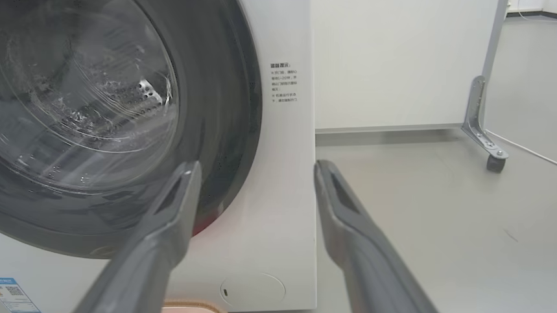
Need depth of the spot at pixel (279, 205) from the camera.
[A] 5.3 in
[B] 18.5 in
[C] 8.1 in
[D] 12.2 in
[B] 18.5 in
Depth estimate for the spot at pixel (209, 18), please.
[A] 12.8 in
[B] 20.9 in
[A] 12.8 in
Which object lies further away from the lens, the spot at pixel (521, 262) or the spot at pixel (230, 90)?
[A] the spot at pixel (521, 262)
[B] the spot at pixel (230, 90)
[A] the spot at pixel (521, 262)
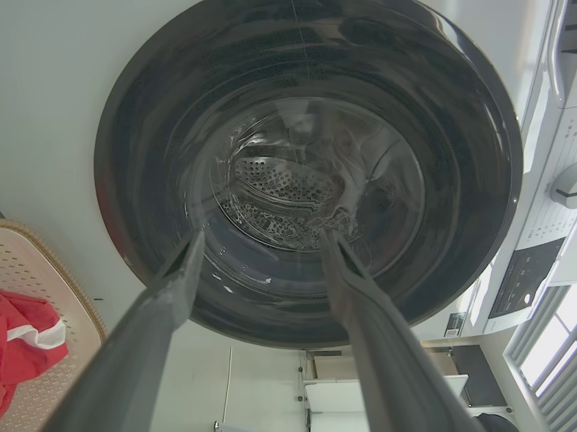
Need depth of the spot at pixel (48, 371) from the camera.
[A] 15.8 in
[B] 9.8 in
[A] 15.8 in
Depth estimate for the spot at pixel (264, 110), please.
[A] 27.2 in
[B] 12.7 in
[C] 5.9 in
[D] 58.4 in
[B] 12.7 in
